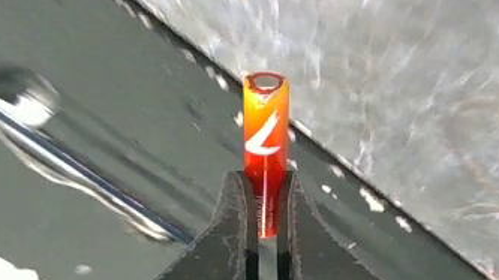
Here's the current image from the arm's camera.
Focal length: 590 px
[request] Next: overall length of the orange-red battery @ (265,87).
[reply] 0.040 m
